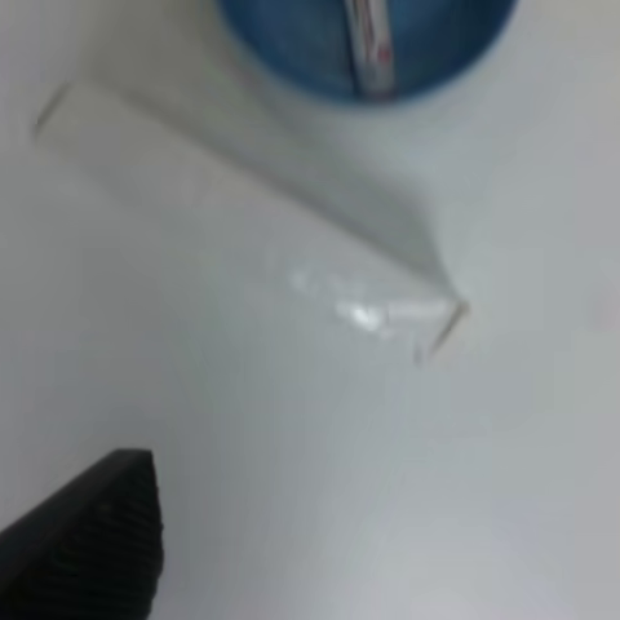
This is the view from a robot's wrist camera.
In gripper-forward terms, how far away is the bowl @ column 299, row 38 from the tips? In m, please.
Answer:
Around 0.250 metres forward.
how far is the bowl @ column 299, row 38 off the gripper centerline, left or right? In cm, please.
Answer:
4.2 centimetres to the left.
